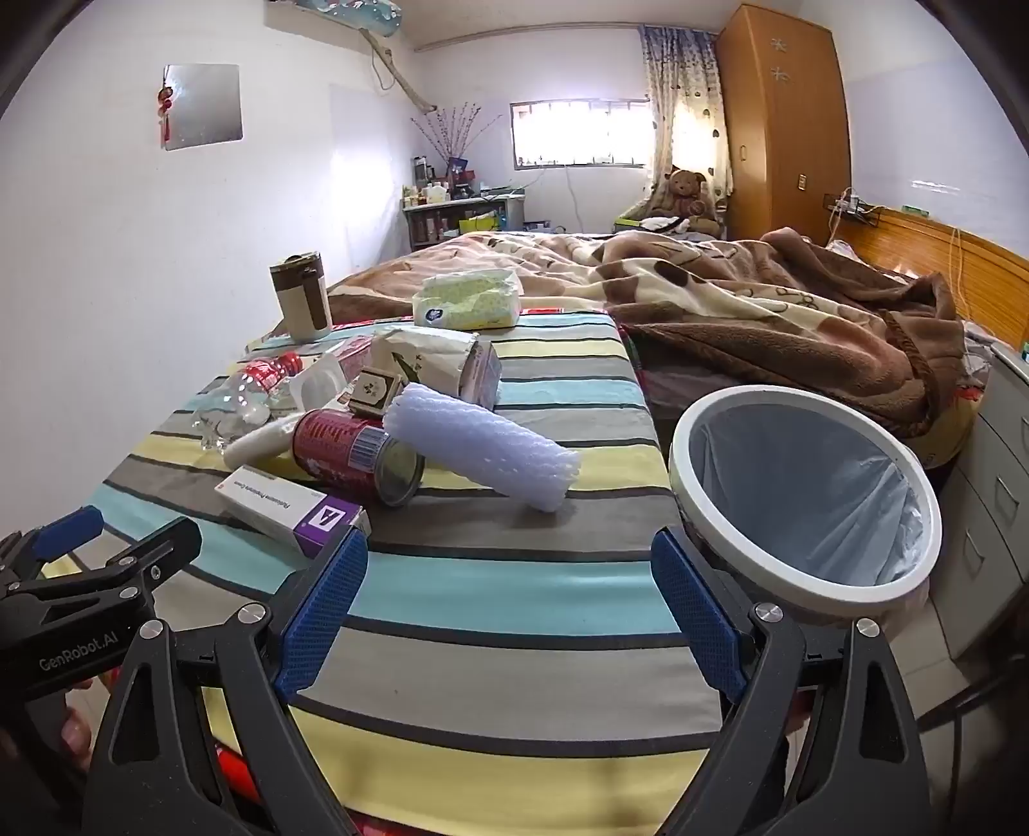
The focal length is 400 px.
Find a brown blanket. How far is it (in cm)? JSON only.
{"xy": [777, 308], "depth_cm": 65.9}
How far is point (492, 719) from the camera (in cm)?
12.7
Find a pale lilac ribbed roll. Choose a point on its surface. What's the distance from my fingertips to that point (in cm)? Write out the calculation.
Where the fingertips would meet: at (508, 536), depth ≈ 12.9 cm
Pale lilac ribbed roll: at (473, 442), depth ≈ 21.3 cm
Forward = object depth − fingertip depth = 21.3 − 12.9 = 8.4 cm
Right of the fingertips ≈ -1.8 cm
Down from the fingertips ≈ -2.8 cm
Distance = √(forward² + right² + down²) = √(8.4² + (-1.8)² + (-2.8)²) = 9.0 cm
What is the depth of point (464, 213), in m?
2.35
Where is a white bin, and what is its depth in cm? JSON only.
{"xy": [798, 492], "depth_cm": 30.2}
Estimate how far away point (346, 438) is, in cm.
22.7
